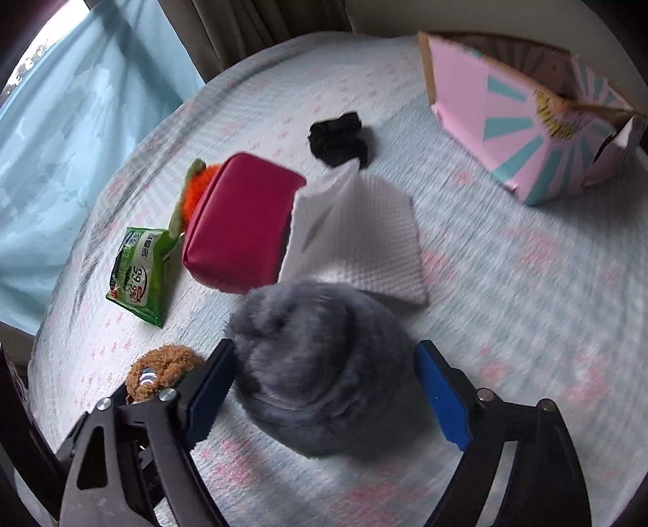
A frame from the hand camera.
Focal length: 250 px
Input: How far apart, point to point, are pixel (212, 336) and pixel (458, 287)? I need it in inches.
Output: 7.2 in
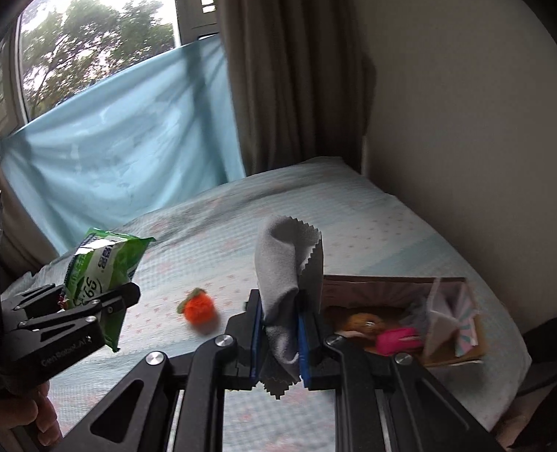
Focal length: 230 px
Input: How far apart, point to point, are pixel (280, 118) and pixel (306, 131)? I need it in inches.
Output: 6.0 in
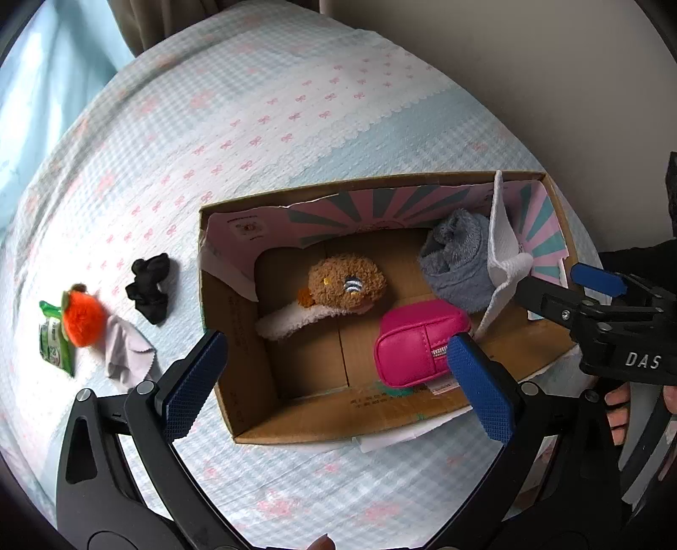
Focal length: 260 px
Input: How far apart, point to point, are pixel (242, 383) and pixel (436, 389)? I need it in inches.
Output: 5.8 in
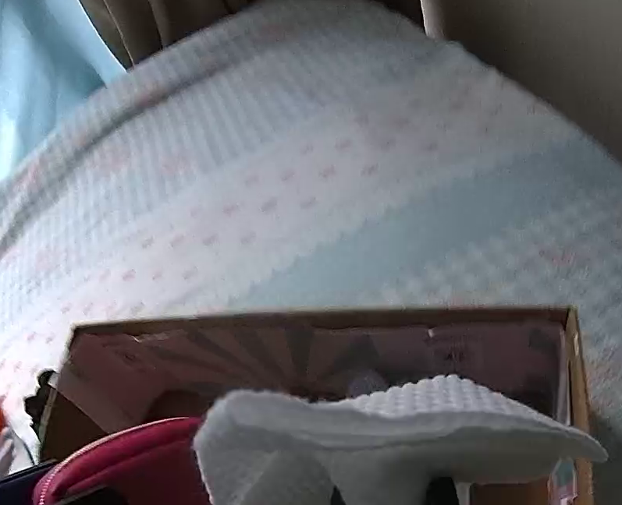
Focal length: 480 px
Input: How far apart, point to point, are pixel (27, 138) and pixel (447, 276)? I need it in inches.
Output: 39.0 in
